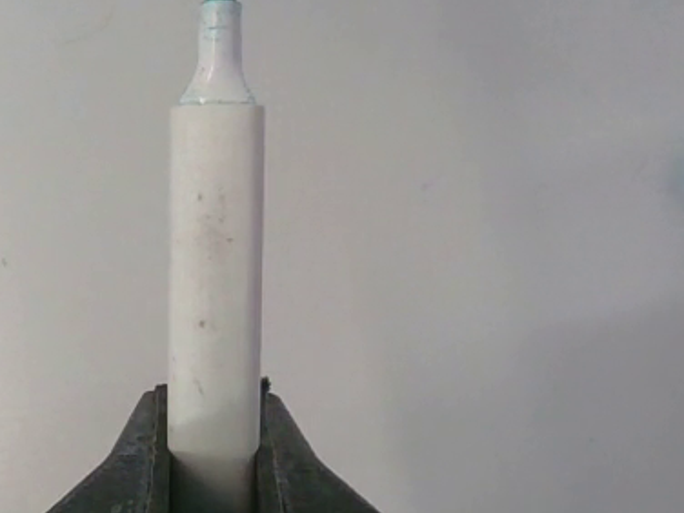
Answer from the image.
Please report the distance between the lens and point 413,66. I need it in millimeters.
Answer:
approx. 285 mm
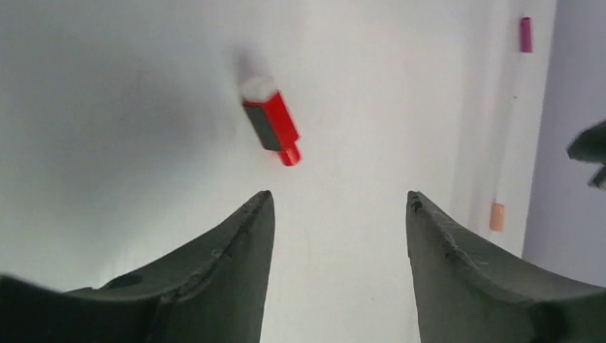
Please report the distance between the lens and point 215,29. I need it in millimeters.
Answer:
approx. 153 mm
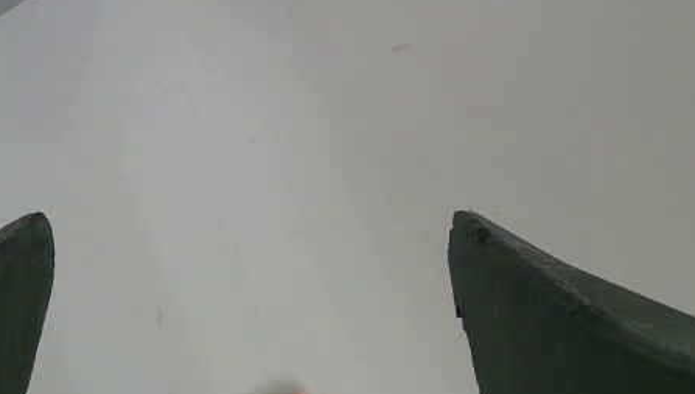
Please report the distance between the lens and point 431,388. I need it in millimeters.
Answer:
approx. 379 mm
